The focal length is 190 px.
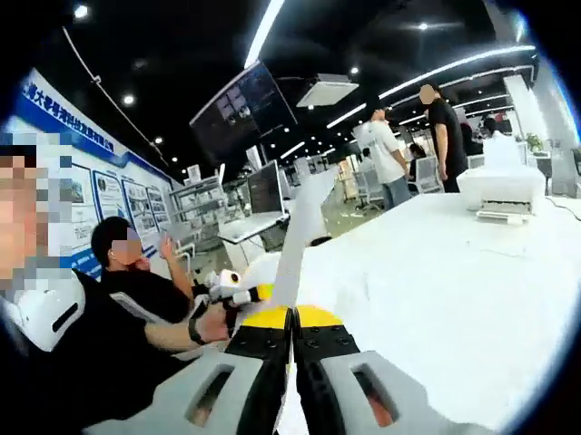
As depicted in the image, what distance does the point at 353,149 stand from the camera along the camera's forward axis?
178.54 inches

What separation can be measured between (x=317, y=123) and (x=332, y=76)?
2.518m

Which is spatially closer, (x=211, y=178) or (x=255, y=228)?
(x=255, y=228)

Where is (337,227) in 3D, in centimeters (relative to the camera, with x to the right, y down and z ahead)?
(89.3, 13.3, 363.7)

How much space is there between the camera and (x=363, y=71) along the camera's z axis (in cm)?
254.2

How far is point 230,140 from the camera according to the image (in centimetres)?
86.6

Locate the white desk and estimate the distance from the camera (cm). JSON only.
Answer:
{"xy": [436, 290], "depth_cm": 28.0}

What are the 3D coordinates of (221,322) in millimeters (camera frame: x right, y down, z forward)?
(-141, 209, 332)

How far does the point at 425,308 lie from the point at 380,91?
4.739 metres

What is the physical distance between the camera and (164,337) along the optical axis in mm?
311

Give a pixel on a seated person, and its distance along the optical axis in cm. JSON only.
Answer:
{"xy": [136, 290], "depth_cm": 59.5}

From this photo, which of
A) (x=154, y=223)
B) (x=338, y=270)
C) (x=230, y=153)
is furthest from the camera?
(x=154, y=223)

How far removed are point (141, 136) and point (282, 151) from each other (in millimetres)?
3853

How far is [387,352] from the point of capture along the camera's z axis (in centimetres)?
20.9

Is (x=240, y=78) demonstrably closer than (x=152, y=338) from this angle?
No

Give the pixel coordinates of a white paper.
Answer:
(304, 227)

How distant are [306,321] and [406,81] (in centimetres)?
470.4

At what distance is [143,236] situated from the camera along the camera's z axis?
2134 mm

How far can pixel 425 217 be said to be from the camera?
25.26 inches

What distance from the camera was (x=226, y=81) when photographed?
2209mm
